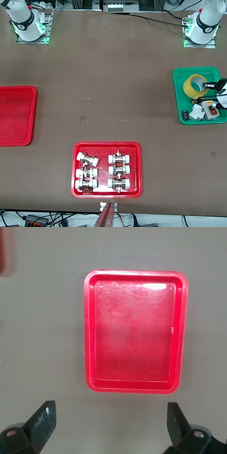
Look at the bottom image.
From the tips of the fingers, how far forward along the approach axis is the tray at (135, 331)?
(A) 15 inches (B) 10 inches (C) 7 inches (D) 5 inches
Answer: (A)
Would you need to slide right to line up with the tray at (135, 331)?
(A) No (B) Yes
Answer: (B)
